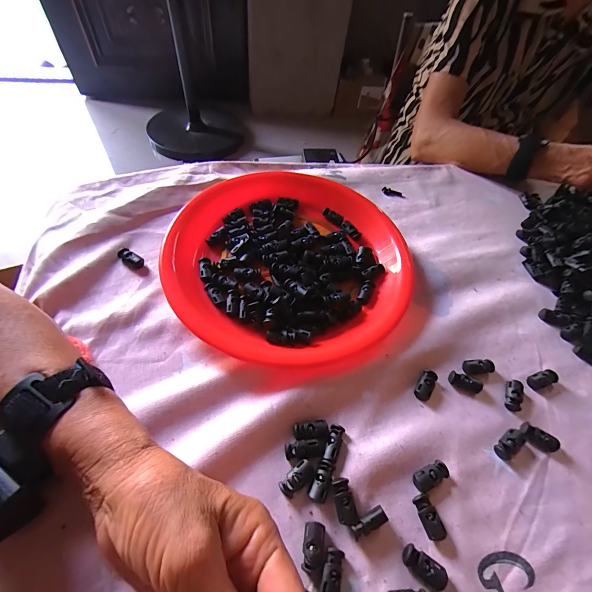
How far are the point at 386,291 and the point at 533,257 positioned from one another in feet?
0.674

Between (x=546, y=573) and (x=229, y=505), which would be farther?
(x=546, y=573)

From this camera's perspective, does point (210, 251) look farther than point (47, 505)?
Yes

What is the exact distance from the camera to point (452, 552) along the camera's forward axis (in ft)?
0.704

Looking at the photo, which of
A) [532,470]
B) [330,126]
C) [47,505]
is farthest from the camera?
[330,126]

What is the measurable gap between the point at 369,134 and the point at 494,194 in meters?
0.473

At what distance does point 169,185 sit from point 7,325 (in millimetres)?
235

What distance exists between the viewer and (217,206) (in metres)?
0.361

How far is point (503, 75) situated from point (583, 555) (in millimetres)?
699

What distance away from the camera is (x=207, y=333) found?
10.48 inches

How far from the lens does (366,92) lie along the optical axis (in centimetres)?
142.4

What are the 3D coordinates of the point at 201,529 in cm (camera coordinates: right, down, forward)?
(-4.7, 11.6, 15.2)

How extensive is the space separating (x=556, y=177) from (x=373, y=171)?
0.247 metres

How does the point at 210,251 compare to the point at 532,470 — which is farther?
the point at 210,251

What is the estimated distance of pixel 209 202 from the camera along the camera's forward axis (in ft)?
1.177

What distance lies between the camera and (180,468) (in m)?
0.174

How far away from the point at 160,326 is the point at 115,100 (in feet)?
5.162

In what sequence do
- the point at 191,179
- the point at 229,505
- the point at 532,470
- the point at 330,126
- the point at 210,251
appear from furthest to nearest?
the point at 330,126
the point at 191,179
the point at 210,251
the point at 532,470
the point at 229,505

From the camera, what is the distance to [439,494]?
0.769 ft

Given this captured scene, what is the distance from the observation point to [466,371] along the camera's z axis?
288 millimetres

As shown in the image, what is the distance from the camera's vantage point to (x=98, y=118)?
1.255m

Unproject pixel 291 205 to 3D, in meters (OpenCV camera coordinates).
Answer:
(-0.005, -0.114, 0.385)

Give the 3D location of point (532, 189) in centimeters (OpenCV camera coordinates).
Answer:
(35.9, -16.1, 46.3)
